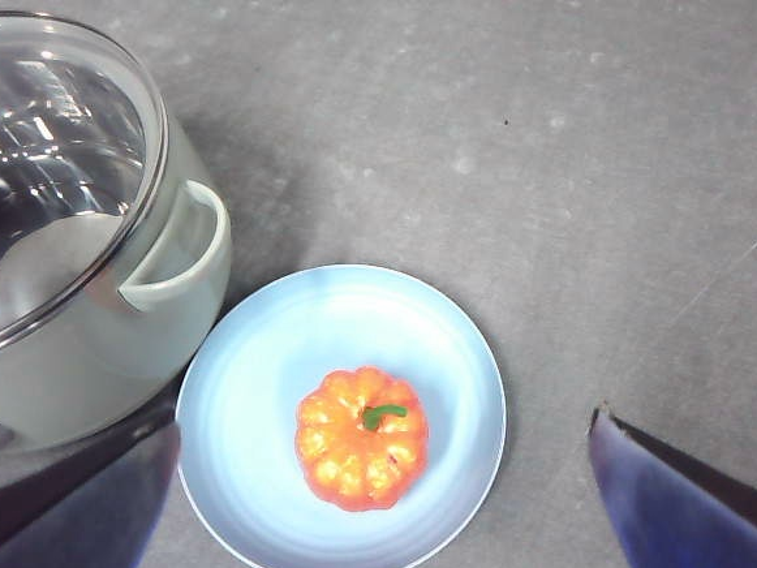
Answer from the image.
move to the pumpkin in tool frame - Left: 13 mm / down: 105 mm / forward: 154 mm
